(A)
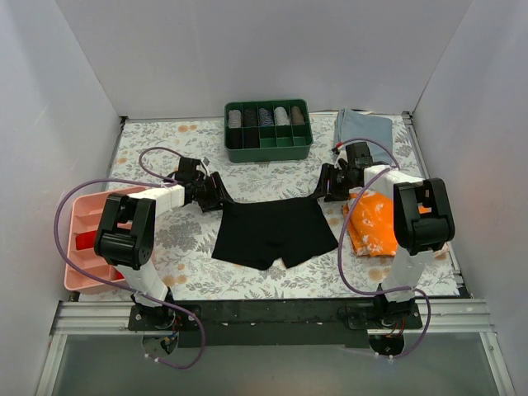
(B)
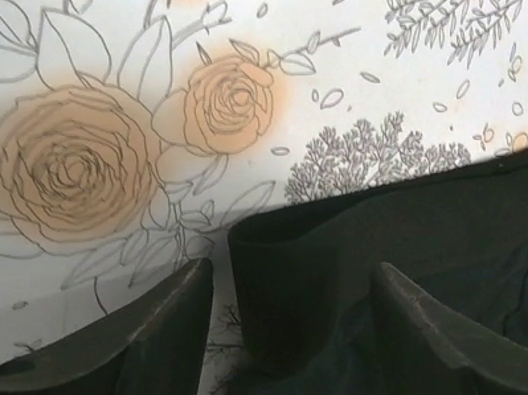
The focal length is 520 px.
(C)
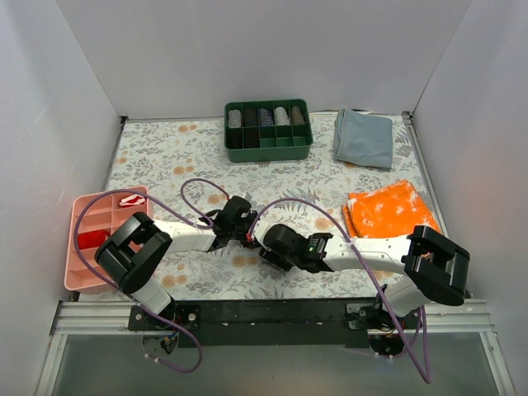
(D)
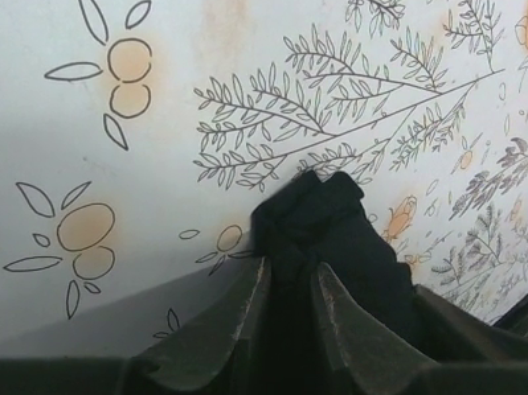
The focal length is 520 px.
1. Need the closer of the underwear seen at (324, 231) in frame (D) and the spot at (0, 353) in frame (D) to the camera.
the spot at (0, 353) in frame (D)
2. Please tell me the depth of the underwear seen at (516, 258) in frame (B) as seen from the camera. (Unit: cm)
23.7 centimeters
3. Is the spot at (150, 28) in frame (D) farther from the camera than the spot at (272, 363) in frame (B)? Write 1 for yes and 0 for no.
0
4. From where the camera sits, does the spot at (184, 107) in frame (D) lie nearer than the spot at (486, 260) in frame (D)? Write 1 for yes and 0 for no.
1
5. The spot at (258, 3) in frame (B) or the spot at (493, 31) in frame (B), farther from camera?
the spot at (493, 31) in frame (B)
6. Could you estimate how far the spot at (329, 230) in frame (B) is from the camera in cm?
15.7 centimeters
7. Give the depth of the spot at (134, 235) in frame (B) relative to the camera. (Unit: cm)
13.7 centimeters
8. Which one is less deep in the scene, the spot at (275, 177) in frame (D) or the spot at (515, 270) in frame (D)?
the spot at (275, 177) in frame (D)
